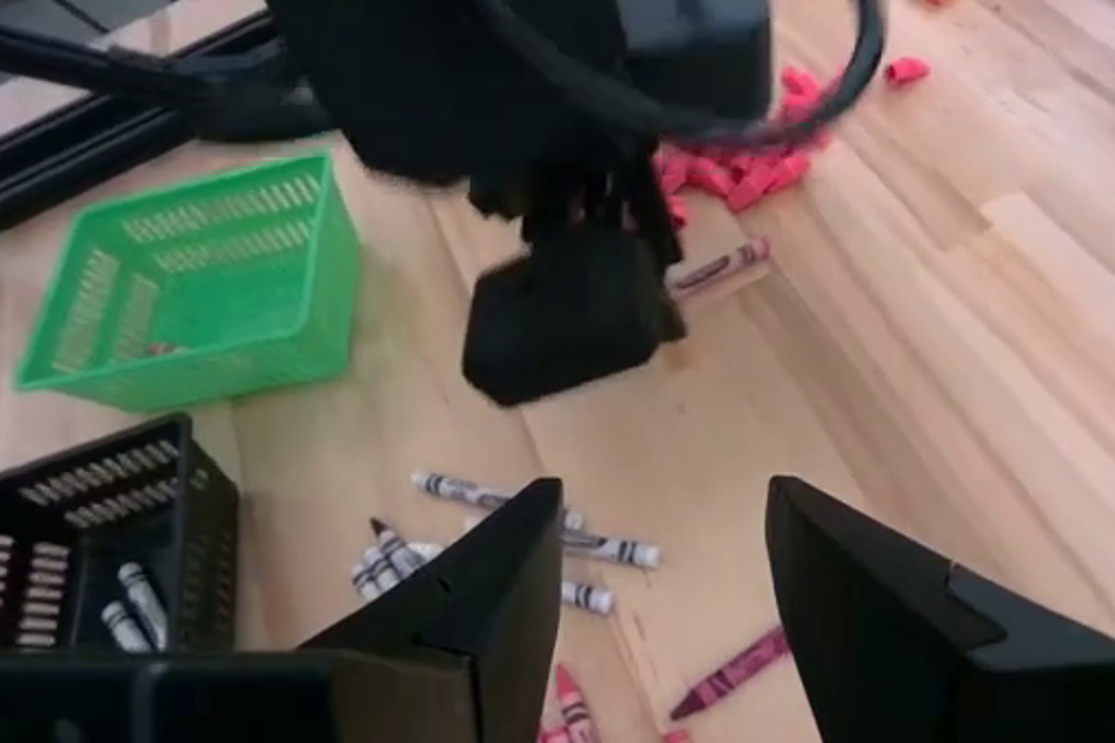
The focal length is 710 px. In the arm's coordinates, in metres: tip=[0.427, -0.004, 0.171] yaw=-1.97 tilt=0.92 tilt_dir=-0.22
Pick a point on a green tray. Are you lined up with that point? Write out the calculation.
Green tray: at (195, 313)
Going straight down, the gripper lands at: (745, 672)
Offset right in the picture ≈ -0.290 m
Offset up in the picture ≈ 0.200 m
Picture right, in the arm's axes = (cos(yaw), sin(yaw)) = (cos(-1.97), sin(-1.97)) = (-0.389, -0.921)
Picture up, in the arm's axes = (-sin(yaw), cos(yaw)) = (0.921, -0.389)
Move = offset right * picture right + offset up * picture up = -0.290 * (-0.389, -0.921) + 0.200 * (0.921, -0.389) = (0.297, 0.189) m
Goal = tip + move = (0.427, -0.004) + (0.297, 0.189) = (0.724, 0.185) m
Length of the move = sqrt(0.297^2 + 0.189^2) = 0.352 m
Lined up (within 0.02 m)? 0.352 >= 0.02, so no
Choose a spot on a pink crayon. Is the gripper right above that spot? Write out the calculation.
Pink crayon: at (676, 739)
Going straight down, the gripper lands at: (745, 672)
Offset right in the picture ≈ -0.026 m
Offset up in the picture ≈ -0.022 m
Picture right, in the arm's axes = (cos(yaw), sin(yaw)) = (cos(-1.97), sin(-1.97)) = (-0.389, -0.921)
Picture up, in the arm's axes = (-sin(yaw), cos(yaw)) = (0.921, -0.389)
Move = offset right * picture right + offset up * picture up = -0.026 * (-0.389, -0.921) + (-0.022) * (0.921, -0.389) = (-0.010, 0.033) m
Goal = tip + move = (0.427, -0.004) + (-0.010, 0.033) = (0.417, 0.029) m
Length of the move = sqrt((-0.010)^2 + 0.033^2) = 0.034 m
Lined up (within 0.02 m)? 0.034 >= 0.02, so no
